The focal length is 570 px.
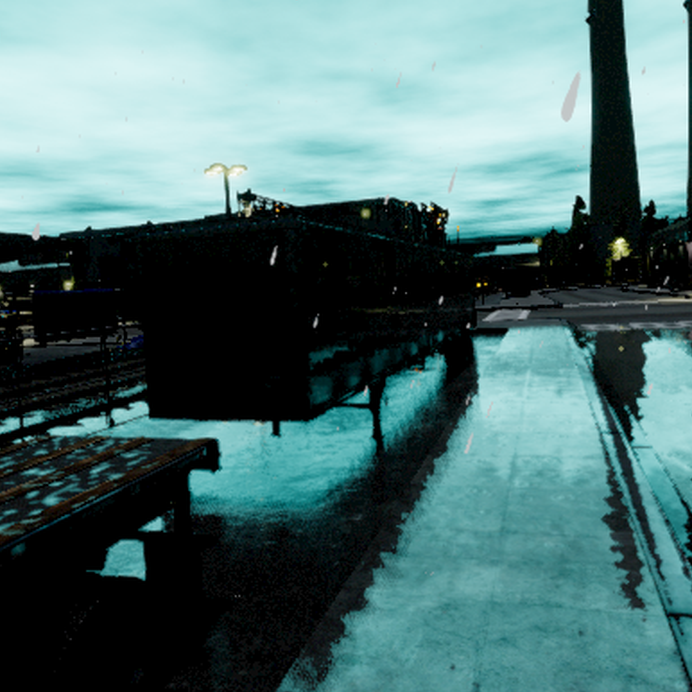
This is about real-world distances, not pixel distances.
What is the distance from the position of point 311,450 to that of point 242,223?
4710 millimetres

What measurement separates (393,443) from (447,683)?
7.21 m

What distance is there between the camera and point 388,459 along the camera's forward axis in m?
9.98

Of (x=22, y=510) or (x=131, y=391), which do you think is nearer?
(x=22, y=510)

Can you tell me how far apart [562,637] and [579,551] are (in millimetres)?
1341

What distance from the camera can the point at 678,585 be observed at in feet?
14.8

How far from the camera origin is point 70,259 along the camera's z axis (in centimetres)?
6802

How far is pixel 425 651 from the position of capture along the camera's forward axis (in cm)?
408

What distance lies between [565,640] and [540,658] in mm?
278

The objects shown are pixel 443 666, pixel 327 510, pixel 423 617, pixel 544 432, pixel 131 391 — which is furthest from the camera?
pixel 131 391

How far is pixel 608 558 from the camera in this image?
16.6 feet

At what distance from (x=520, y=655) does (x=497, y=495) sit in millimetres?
2875

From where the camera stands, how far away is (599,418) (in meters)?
9.66

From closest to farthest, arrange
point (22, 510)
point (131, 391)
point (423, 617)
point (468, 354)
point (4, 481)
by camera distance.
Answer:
point (22, 510) → point (423, 617) → point (4, 481) → point (131, 391) → point (468, 354)

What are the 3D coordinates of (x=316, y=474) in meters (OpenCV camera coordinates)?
(-0.44, 2.05, 9.54)

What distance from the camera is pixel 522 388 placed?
12.9 meters

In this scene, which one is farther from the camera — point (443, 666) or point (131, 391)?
point (131, 391)

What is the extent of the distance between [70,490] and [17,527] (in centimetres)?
70

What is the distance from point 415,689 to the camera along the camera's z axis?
373 cm

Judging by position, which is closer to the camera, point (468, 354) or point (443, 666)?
point (443, 666)

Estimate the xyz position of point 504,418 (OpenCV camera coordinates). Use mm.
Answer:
(2887, 1293, 10270)

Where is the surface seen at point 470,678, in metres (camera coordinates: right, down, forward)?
(0.81, 2.10, 3.77)

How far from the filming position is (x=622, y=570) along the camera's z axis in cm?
484
